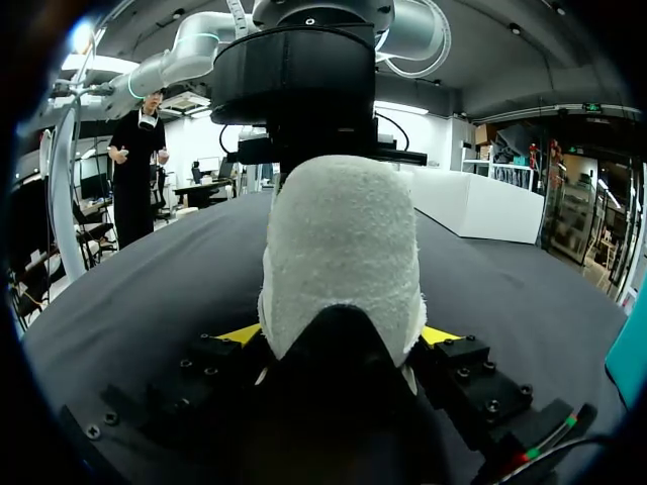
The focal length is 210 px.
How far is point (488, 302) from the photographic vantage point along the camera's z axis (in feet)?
0.606

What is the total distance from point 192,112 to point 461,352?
6.240m

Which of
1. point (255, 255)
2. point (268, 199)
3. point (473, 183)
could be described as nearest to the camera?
point (255, 255)

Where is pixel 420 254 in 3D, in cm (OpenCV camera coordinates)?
(12.4, 0.8, 30.9)

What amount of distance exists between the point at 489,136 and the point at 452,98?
1.351 meters

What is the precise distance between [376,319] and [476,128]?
538.6 cm

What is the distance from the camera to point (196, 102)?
9.906 feet

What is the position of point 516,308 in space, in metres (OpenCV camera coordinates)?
(0.199, 0.067, 0.169)

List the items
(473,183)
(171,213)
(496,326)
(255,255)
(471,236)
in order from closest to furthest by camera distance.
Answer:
(496,326) → (255,255) → (473,183) → (471,236) → (171,213)

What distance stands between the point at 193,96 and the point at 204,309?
16.743 ft

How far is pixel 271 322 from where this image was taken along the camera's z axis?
0.077 metres

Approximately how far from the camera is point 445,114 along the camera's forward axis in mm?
3753

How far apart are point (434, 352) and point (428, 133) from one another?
510.1 centimetres

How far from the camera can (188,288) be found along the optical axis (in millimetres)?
178

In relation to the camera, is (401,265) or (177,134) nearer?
(401,265)

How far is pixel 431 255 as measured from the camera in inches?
12.10

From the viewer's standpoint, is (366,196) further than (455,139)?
No

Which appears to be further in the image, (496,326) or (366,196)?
(496,326)

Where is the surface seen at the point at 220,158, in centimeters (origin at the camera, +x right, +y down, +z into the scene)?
(-289.7, -222.8, 430.9)

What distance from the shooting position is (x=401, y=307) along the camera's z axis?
76mm

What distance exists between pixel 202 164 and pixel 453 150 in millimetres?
6073

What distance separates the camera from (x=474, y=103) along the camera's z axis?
3.085 m

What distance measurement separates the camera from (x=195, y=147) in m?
4.123
